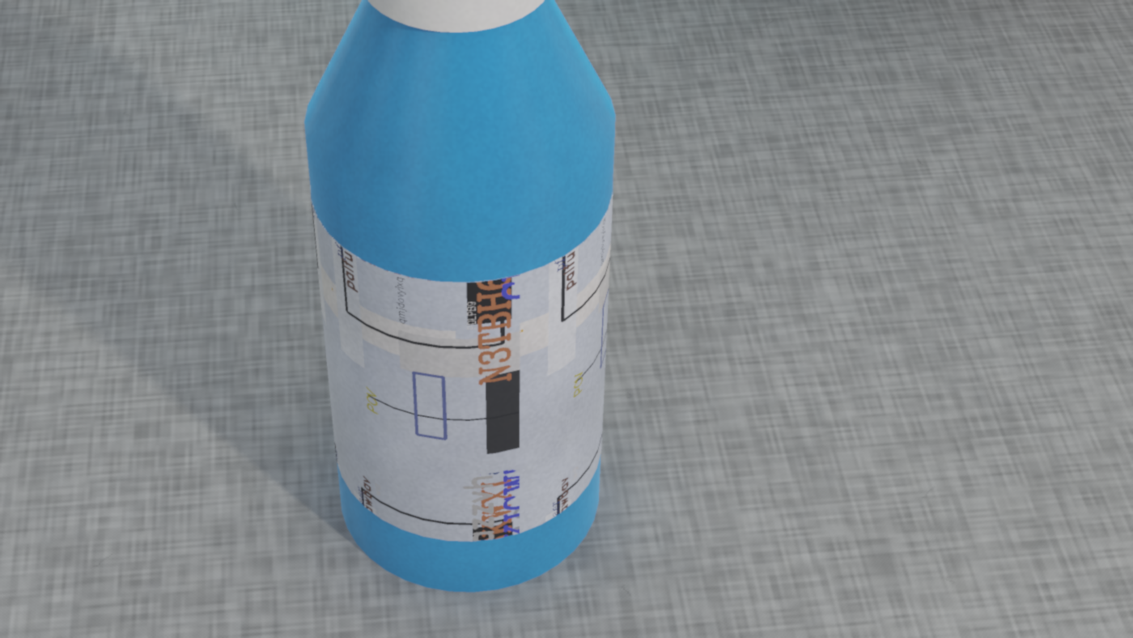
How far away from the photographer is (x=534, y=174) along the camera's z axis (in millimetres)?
298

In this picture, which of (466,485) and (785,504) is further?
(785,504)

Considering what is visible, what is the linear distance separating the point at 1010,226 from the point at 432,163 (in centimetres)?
19.1

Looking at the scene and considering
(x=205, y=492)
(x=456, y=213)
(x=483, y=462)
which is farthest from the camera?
(x=205, y=492)

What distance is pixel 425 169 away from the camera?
0.29 meters

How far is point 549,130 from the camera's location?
298mm

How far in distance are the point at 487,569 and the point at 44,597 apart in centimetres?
8.3

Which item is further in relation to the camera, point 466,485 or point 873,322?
point 873,322

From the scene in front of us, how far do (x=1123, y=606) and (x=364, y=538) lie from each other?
5.67 inches

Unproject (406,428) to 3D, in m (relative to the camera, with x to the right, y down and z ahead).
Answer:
(-0.028, 0.019, 0.332)

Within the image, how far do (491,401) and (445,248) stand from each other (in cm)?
3.6

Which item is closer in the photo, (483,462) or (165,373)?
(483,462)

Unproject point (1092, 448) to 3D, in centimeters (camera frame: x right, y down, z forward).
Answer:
(10.7, 2.6, 39.0)

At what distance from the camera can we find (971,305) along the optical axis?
42.0cm

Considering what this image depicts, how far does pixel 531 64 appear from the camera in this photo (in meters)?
0.29

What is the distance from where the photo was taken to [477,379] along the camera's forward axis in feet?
1.05

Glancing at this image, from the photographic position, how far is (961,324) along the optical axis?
416 mm

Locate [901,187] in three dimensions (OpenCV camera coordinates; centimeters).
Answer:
(7.9, -3.1, 44.9)

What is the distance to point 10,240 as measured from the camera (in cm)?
43.0

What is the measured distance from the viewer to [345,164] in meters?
0.30

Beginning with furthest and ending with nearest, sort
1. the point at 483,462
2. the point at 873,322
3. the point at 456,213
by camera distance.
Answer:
the point at 873,322, the point at 483,462, the point at 456,213

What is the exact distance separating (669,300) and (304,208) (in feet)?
0.29

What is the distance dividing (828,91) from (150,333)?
0.18 m
